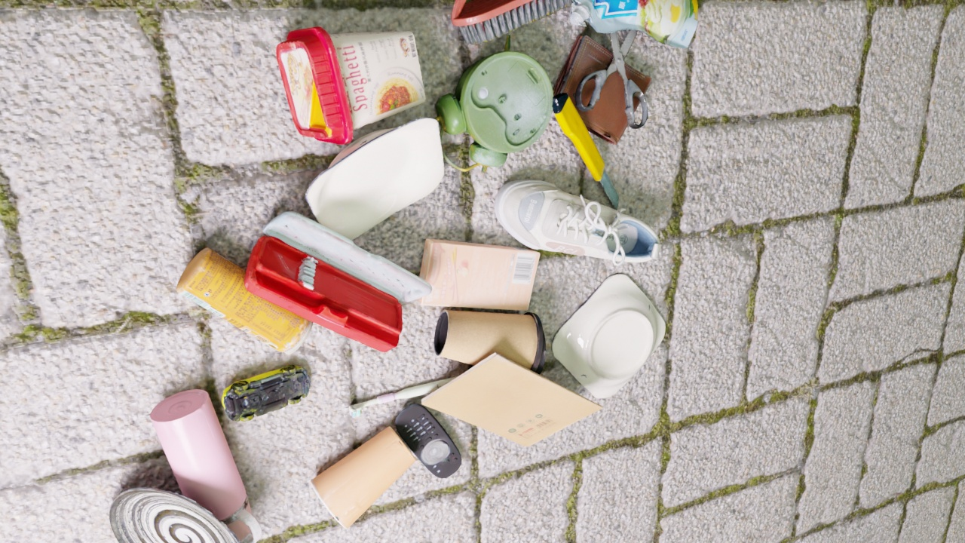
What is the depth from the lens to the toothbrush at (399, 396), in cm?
92.7
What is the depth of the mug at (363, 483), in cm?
90.3
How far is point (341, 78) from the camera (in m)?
0.677
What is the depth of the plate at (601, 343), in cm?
102.4
